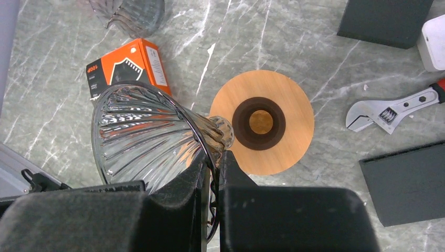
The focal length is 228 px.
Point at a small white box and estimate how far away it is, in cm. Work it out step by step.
Position in the image: (433, 44)
Edges: (430, 19), (430, 71)
Size in pixels = 71 - 19 = 52 px
Actual size ~ 6.8 cm
Distance from the camera = focal length * actual size / size in pixels = 228 * 6.8 / 52 = 29.8 cm
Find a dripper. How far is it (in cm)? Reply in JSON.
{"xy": [141, 136], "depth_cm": 17.5}
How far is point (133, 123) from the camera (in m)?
0.170
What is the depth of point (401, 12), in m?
0.306
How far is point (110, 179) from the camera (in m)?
0.175
